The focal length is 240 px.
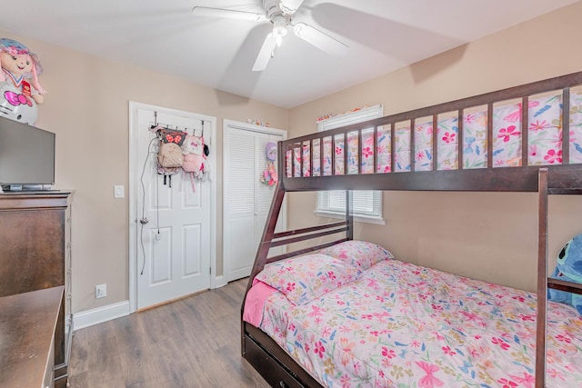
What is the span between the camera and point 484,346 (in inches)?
44.4

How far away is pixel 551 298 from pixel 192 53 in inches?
132

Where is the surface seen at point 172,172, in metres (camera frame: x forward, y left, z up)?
(2.62, 1.28, 0.24)

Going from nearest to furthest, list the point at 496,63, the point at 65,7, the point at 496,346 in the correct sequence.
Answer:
1. the point at 496,346
2. the point at 65,7
3. the point at 496,63

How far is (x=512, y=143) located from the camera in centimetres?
100

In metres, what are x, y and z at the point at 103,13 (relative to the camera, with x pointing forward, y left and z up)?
(1.70, 1.32, 1.27)

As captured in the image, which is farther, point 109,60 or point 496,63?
point 109,60

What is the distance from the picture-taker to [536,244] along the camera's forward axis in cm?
179

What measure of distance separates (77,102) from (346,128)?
2406 mm

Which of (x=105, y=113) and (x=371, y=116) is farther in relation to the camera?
(x=371, y=116)

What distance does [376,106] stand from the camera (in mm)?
2686

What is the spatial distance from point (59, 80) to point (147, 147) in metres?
0.84

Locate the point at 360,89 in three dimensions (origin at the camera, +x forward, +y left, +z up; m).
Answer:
(2.87, -0.83, 1.24)

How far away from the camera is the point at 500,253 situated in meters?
1.95

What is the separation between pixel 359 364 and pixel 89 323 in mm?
2495

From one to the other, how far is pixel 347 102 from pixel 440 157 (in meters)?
2.06

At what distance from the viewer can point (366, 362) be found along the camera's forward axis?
1086 mm

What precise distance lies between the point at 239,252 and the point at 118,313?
142 centimetres

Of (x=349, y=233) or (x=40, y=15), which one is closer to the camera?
(x=40, y=15)

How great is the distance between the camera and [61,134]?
6.91 ft

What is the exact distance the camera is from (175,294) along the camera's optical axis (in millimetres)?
2748

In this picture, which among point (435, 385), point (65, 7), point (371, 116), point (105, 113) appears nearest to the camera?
point (435, 385)

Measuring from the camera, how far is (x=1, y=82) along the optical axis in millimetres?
1736
